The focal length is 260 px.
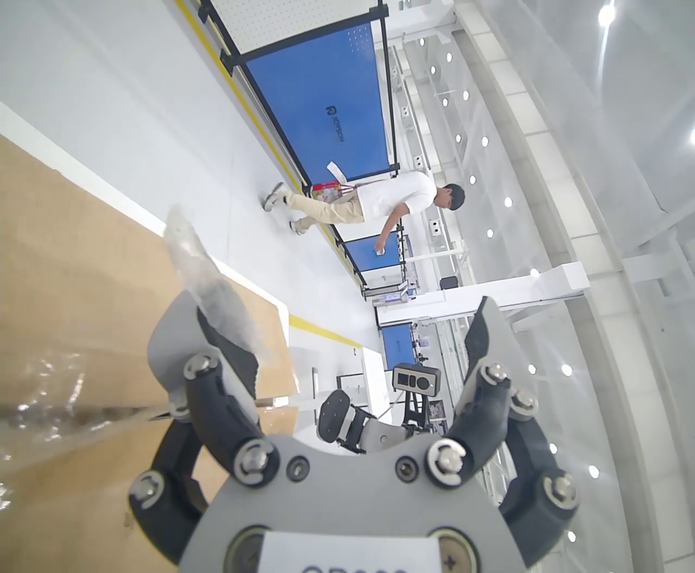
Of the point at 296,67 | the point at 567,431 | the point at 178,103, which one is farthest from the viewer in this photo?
the point at 567,431

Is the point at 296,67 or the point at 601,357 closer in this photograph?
the point at 296,67

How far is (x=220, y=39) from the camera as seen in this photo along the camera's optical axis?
169.0cm

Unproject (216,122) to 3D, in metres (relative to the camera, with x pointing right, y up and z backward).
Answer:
(-0.859, 1.025, -1.561)

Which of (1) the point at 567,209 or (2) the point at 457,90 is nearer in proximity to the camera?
(1) the point at 567,209

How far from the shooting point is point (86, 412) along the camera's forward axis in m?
0.109

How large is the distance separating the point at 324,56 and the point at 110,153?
1.650 m

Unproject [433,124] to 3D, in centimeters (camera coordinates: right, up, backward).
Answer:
(195.8, 406.9, -637.5)

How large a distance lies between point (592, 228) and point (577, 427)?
380.8 centimetres

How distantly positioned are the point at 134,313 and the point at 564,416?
275.71 inches

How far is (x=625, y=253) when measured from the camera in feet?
12.842

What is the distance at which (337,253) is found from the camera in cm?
423.8

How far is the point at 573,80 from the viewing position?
12.664 feet

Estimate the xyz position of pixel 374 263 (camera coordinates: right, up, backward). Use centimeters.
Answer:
(39.4, 44.2, -494.2)

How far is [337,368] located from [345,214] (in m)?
1.828

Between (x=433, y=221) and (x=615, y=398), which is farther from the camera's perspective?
(x=433, y=221)

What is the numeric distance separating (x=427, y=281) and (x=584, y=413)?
4.030 meters

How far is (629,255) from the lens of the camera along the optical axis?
3.869 metres

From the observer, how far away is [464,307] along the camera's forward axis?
5.416 m

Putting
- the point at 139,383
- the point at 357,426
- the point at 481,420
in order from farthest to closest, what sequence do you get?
the point at 357,426
the point at 139,383
the point at 481,420

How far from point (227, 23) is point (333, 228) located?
2454mm

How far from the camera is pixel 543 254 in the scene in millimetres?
5058

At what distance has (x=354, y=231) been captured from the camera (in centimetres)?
392.3
